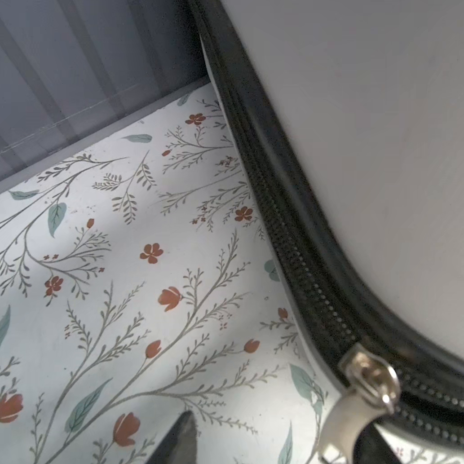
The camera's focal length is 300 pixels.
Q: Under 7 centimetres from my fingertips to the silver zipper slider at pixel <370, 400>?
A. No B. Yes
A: B. Yes
